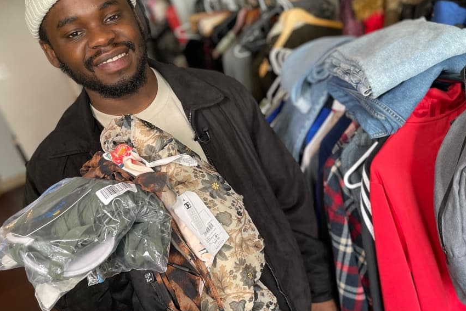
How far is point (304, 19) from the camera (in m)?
1.878
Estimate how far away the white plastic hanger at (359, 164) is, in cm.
97.9
